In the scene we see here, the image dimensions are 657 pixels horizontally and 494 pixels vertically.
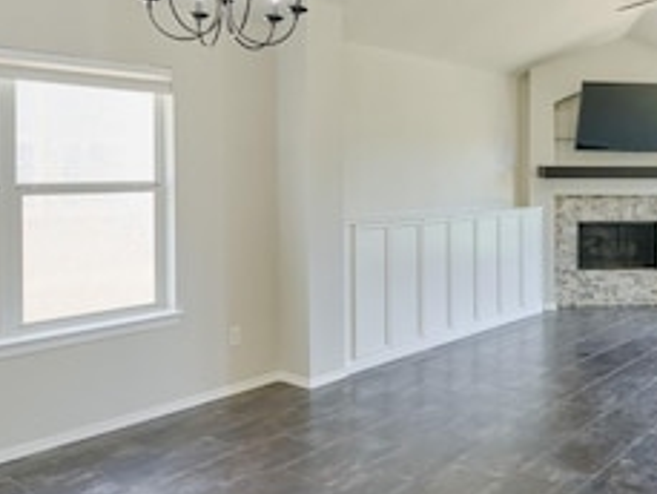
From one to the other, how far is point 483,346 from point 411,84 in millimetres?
2208

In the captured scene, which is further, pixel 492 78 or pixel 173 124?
pixel 492 78

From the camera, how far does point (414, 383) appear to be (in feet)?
16.3

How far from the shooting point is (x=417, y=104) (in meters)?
5.96

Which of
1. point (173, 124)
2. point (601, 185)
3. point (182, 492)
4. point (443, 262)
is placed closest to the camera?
point (182, 492)

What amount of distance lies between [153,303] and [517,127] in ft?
14.3

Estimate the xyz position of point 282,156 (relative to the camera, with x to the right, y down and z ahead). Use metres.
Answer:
(-0.28, -0.62, 4.86)

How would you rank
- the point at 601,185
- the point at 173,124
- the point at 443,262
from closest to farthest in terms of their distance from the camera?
the point at 173,124, the point at 443,262, the point at 601,185

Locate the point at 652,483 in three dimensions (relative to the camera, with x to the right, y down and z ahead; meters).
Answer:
(1.48, 1.05, 3.33)

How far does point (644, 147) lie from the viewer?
23.3 ft

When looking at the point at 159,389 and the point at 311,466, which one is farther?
the point at 159,389

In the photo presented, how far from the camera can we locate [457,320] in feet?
20.4

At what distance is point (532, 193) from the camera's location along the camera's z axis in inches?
288

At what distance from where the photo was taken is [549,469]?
3537mm

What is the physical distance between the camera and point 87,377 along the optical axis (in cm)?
410

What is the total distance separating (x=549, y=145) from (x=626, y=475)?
443 centimetres

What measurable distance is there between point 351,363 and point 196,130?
1956 millimetres

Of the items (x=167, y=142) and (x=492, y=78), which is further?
(x=492, y=78)

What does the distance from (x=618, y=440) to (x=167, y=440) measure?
2.36 meters

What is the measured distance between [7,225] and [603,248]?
234 inches

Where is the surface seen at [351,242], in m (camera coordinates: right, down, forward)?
(0.19, -0.05, 5.20)

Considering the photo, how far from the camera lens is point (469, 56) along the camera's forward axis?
621 centimetres

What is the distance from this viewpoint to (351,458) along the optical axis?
148 inches
